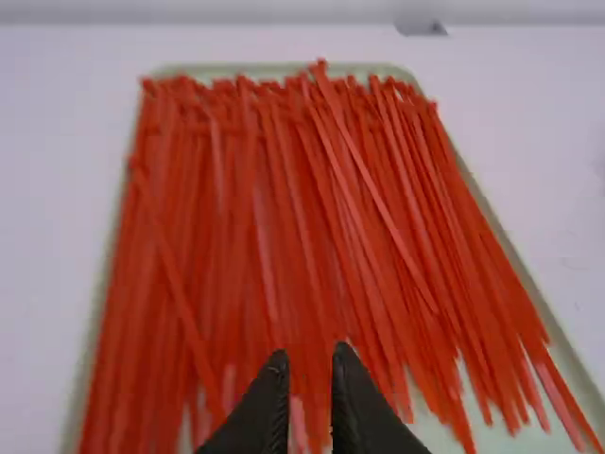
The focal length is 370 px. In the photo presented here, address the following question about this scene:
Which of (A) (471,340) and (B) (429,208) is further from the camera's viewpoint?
(B) (429,208)

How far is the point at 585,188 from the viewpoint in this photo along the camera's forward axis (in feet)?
1.005

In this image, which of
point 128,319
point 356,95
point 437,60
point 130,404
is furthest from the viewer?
point 437,60

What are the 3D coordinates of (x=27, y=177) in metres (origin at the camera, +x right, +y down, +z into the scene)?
(-0.208, -0.039, 0.269)

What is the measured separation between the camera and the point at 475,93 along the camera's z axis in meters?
0.387

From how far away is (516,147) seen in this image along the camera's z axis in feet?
1.099

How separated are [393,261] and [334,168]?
87mm

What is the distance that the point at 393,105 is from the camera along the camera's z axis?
0.342 metres

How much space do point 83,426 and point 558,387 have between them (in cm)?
24.4

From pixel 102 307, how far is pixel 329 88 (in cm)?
26.7

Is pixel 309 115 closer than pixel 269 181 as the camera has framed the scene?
No

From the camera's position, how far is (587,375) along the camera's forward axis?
20.7 cm

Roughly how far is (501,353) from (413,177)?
14.0cm

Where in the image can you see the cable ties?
(285,228)

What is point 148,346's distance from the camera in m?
0.195

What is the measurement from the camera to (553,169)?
1.045ft

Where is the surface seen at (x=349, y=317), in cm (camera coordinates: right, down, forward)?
(2.2, 5.0, 21.5)

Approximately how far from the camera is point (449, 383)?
0.196 m
